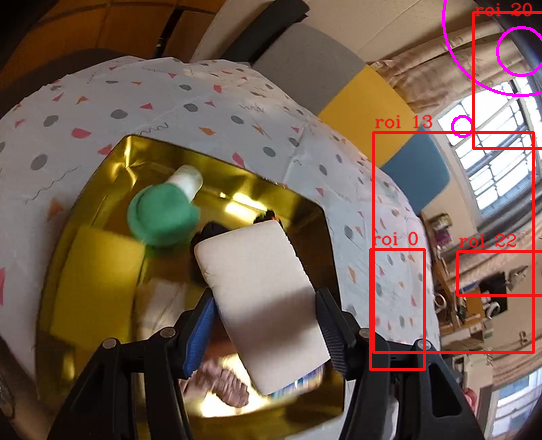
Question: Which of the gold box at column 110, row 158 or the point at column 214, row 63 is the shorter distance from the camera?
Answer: The gold box at column 110, row 158

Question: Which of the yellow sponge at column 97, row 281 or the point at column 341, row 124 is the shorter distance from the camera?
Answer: The yellow sponge at column 97, row 281

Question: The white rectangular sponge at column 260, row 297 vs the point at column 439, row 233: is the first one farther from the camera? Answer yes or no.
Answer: No

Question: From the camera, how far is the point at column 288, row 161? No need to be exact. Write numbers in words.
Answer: Four hundred one millimetres

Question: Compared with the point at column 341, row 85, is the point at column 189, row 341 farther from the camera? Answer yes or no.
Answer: No

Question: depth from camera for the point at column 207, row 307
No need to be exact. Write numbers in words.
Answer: Ninety-seven millimetres

